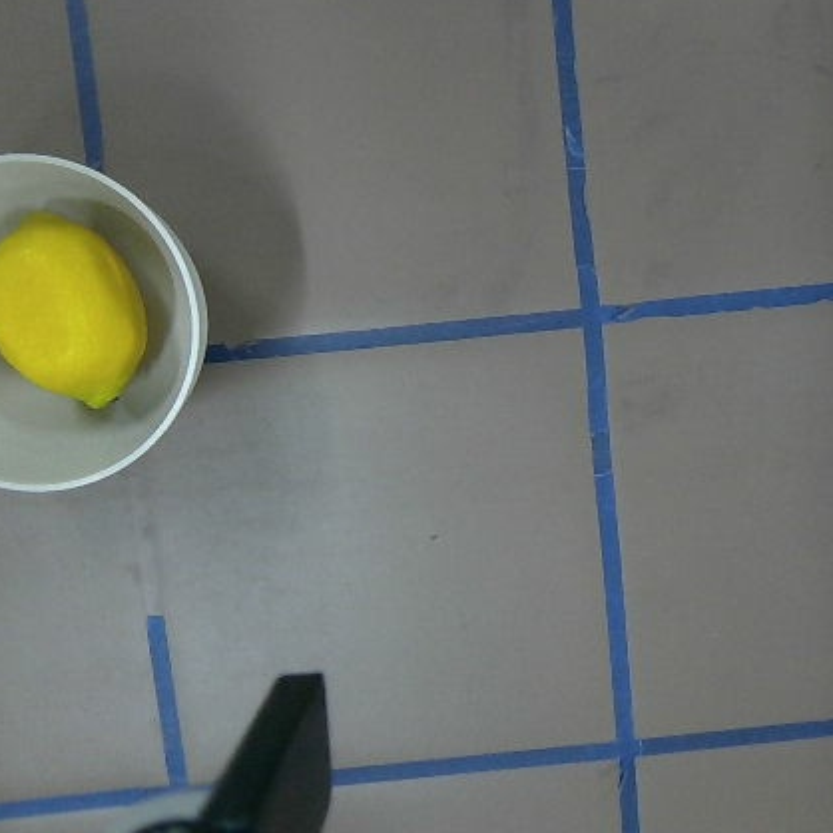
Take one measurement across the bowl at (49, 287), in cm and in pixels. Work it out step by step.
Actual size ≈ 15.2 cm
Opposite edges: (49, 156), (49, 491)
Size in the image = 491 - 156 = 335 px
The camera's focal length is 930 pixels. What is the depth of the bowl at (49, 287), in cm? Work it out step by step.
Depth = focal length · actual size / size in the image = 930 · 15.2 / 335 = 42.2 cm
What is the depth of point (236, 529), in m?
0.495
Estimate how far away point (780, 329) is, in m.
0.489
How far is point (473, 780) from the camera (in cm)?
51.1
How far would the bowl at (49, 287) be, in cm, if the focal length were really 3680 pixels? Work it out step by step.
Depth = focal length · actual size / size in the image = 3680 · 15.2 / 335 = 167.0 cm
